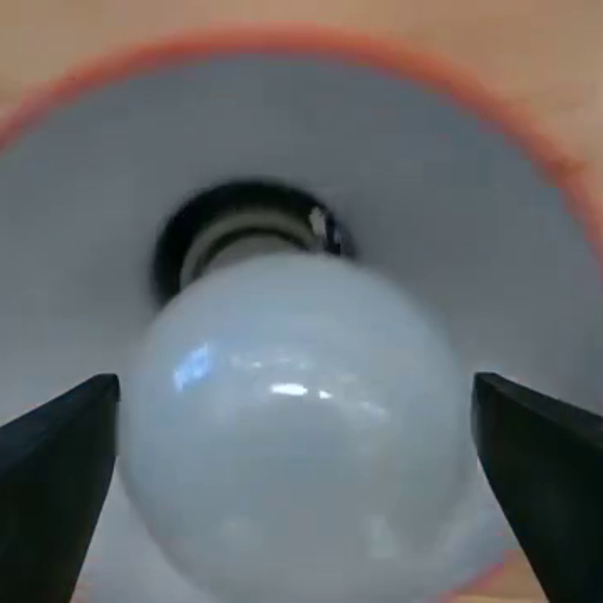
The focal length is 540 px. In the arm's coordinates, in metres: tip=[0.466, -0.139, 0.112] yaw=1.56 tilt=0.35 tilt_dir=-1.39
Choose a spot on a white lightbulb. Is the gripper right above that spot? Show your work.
White lightbulb: pixel (285, 394)
Spot straight below the gripper: (297, 394)
Offset right in the image ≈ 0.001 m
Offset up in the image ≈ 0.006 m
Image right, in the arm's axes = (cos(yaw), sin(yaw)) = (cos(1.56), sin(1.56)) = (0.011, 1.000)
Image up, in the arm's axes = (-sin(yaw), cos(yaw)) = (-1.000, 0.011)
Move = offset right * image right + offset up * image up = 0.001 * (0.011, 1.000) + 0.006 * (-1.000, 0.011) = (-0.006, 0.001) m
Goal = tip + move = (0.466, -0.139) + (-0.006, 0.001) = (0.460, -0.138) m
Distance to move = sqrt((-0.006)^2 + 0.001^2) = 0.006 m
Lined up (within 0.02 m)? 0.006 < 0.02, so yes
